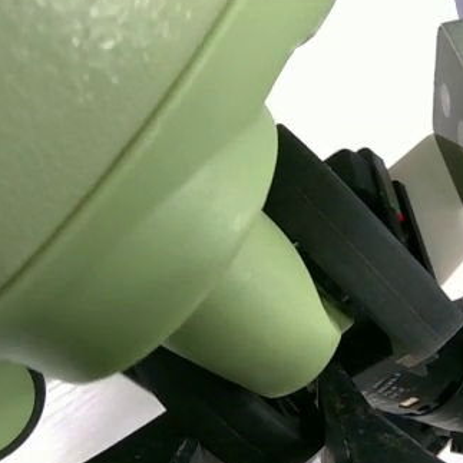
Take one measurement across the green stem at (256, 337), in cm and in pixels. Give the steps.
Actual span ≈ 2.6 cm
Opposite edges: (228, 377), (307, 269)
Span in pixels = √((307 - 228)² + (377 - 269)²) = 134 px
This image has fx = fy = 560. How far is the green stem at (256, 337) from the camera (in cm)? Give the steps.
Distance from the camera = focal length × actual span / span in pixels = 560 × 2.6 / 134 = 10.9 cm
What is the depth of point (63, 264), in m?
0.067
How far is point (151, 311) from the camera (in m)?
0.080
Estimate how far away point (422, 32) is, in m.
0.493
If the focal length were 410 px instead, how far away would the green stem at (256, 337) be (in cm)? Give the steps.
Distance from the camera = focal length × actual span / span in pixels = 410 × 2.6 / 134 = 8.0 cm
